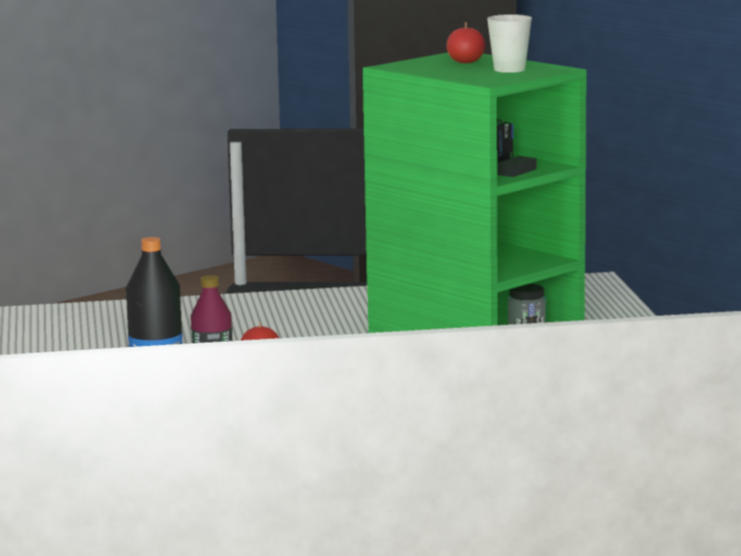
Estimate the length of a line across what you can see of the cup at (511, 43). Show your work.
Actual size: about 6.1 cm
Edges: (491, 43), (527, 43)
Size in the image = 527 - 491 = 36 px
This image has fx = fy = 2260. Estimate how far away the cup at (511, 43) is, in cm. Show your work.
Distance from the camera = focal length * actual size / size in the image = 2260 * 6.1 / 36 = 382.9 cm
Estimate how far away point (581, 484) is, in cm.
335.0
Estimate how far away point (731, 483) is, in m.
3.385
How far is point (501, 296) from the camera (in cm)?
410.3
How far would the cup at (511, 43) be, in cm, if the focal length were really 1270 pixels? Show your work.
Distance from the camera = focal length * actual size / size in the image = 1270 * 6.1 / 36 = 215.2 cm
